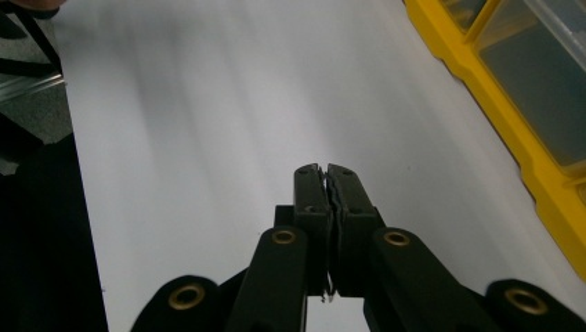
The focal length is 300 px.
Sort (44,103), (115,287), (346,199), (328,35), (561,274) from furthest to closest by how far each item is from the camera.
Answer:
(44,103) → (328,35) → (115,287) → (561,274) → (346,199)

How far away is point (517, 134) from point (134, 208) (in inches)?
11.53

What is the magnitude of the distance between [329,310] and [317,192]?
0.150 metres

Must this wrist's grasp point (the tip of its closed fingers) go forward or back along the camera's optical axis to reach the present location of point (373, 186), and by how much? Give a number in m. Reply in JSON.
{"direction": "forward", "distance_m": 0.116}

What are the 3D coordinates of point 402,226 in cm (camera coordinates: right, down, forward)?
(8.0, 4.4, 21.7)

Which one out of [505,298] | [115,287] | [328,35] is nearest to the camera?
[505,298]

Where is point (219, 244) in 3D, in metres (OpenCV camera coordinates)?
(-0.056, 0.060, 0.230)

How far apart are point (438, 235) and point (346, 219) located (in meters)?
0.168

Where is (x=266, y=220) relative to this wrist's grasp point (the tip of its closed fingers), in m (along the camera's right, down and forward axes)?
(-0.029, 0.035, 0.118)

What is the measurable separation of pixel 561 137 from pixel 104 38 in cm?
39.4

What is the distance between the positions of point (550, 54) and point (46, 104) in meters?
1.377

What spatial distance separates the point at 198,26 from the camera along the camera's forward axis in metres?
0.295

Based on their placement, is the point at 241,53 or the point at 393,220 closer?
the point at 393,220

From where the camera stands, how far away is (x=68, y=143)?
0.356 metres

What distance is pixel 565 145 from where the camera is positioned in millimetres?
184

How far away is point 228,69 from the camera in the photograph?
276 mm

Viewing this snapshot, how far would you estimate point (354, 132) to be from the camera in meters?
0.243

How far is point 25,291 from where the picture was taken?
26.9 centimetres

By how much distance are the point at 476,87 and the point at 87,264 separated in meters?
0.392

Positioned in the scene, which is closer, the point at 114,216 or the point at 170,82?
the point at 114,216

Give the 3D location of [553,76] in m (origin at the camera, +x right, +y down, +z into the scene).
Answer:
(0.153, -0.052, 0.175)

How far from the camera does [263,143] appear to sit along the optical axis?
250 mm

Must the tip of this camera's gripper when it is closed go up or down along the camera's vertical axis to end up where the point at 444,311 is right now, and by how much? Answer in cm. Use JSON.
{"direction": "down", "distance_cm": 1.7}

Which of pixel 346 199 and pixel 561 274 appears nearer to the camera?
pixel 346 199

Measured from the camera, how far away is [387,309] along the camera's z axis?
6.3 centimetres

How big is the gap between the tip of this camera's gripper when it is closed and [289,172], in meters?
0.128

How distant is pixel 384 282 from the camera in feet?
0.203
